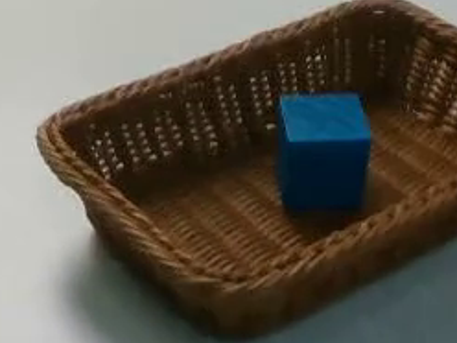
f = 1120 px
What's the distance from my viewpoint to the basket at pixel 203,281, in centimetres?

Approximately 54.6cm

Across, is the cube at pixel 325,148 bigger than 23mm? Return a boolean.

True

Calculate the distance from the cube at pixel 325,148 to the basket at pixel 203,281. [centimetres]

Approximately 14.8cm

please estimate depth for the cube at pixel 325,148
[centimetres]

Approximately 65.2cm

